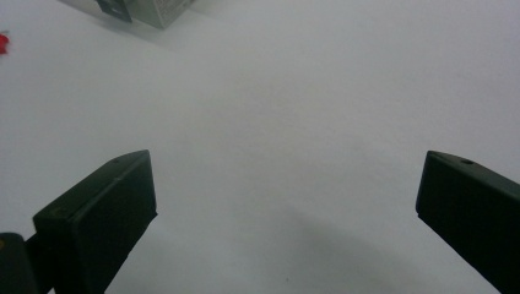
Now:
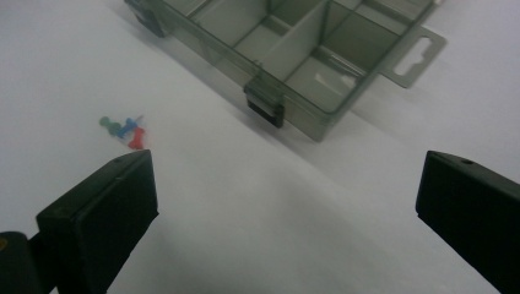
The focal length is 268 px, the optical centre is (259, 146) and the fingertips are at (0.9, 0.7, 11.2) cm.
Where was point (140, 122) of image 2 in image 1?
[5, 35]
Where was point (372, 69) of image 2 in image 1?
out of view
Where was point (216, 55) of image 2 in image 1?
out of view
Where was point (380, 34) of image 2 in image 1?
out of view
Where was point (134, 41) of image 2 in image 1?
out of view
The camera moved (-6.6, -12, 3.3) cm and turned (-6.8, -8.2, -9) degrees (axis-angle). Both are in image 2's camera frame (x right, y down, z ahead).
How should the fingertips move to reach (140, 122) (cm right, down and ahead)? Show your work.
Same point in image 1: (5, 35)
Lens distortion: small
Without the rotation = (5, 35) rotated by (6.8, 8.2, 9) degrees = (77, -24)
Disparity in y = -24 - 122 = -146 px
Pixels from centre = -24 - 146 = -170 px
Depth = (focal length * move down - pixels from centre * move ahead) / disparity = (268 * (-12) - (-170) * 3.3) / (-146) = (-3216 - (-561)) / (-146) = -2655 / (-146) = 18.2 cm
Right of the camera = (x - centre x) * depth / focal length = (140 - 259) * 18.2 / 268 = -8.1 cm
Down from the camera = (y - centre y) * depth / focal length = (122 - 146) * 18.2 / 268 = -1.6 cm
From the fingertips = (right, down, depth) - fingertips = (-8.1, -1.6, 18.2) - (0.9, 0.7, 11.2) = (-9.0, -2.3, 7.0) cm
Is that point where the fingertips would close? no
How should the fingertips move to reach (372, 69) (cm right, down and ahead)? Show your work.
Same point in image 1: out of view, so can't triangulate
Estimated depth: about 13.6 cm
Right of the camera = (x - centre x) * depth / focal length = (372 - 259) * 13.6 / 268 = 5.7 cm
Down from the camera = (y - centre y) * depth / focal length = (69 - 146) * 13.6 / 268 = -3.9 cm
From the fingertips = (right, down, depth) - fingertips = (5.7, -3.9, 13.6) - (0.9, 0.7, 11.2) = (4.8, -4.6, 2.4) cm
Is that point where the fingertips would close? no
